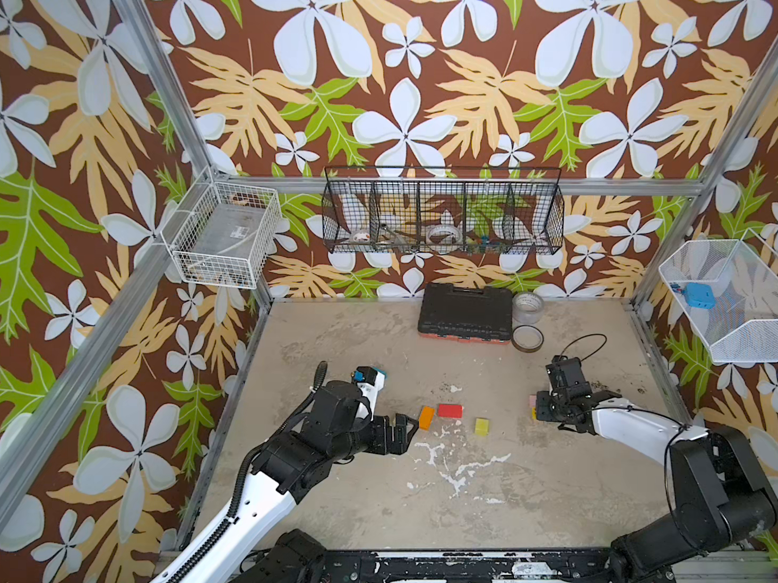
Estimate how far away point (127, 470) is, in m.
0.692
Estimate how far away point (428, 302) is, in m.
1.185
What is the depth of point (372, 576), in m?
0.759
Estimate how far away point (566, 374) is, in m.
0.741
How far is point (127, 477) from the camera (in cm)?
68.9
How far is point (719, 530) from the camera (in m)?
0.441
